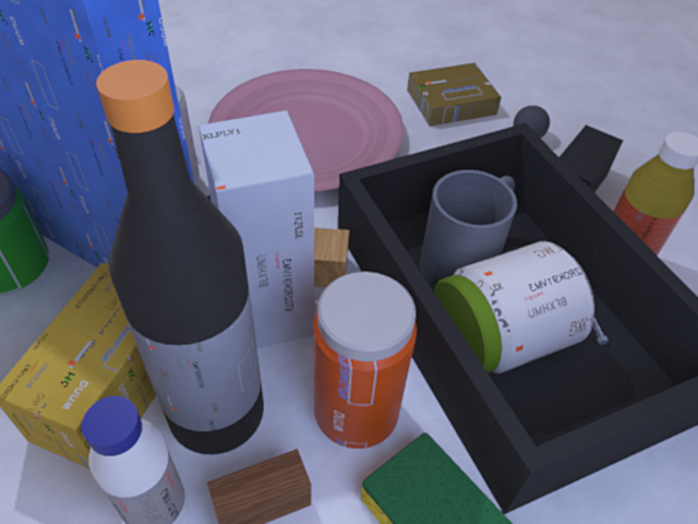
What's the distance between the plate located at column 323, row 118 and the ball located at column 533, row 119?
9.3 in.

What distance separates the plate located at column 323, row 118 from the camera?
29.2 in.

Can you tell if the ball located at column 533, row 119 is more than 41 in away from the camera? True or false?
False.

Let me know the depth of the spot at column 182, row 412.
16.8 in.

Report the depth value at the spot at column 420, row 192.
24.5 in.

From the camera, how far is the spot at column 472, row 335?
19.0 in.

